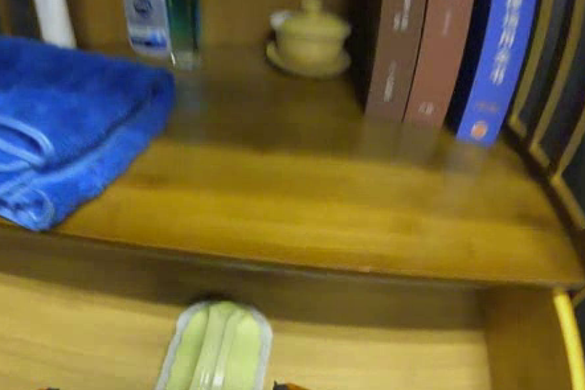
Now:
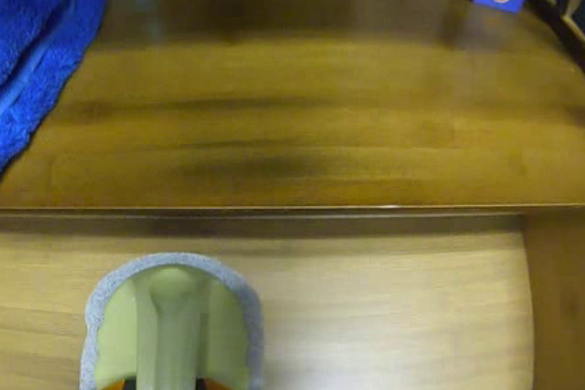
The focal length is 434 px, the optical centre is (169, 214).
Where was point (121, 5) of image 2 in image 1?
[180, 114]
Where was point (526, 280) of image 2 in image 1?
[485, 369]
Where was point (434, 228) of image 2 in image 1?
[407, 320]
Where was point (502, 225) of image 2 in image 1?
[467, 323]
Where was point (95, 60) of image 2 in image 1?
[158, 148]
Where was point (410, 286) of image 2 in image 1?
[382, 364]
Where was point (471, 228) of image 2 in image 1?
[441, 325]
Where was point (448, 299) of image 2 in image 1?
[414, 378]
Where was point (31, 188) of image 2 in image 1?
[97, 223]
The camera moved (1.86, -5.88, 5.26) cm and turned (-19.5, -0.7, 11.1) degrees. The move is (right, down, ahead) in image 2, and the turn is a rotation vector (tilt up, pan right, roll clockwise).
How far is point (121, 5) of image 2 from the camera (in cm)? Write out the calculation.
In image 1: (180, 114)
Lens distortion: too large to triangulate
Estimated depth: about 25.9 cm
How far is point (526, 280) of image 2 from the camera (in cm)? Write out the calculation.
In image 1: (485, 369)
Lens distortion: too large to triangulate
Estimated depth: about 23.4 cm
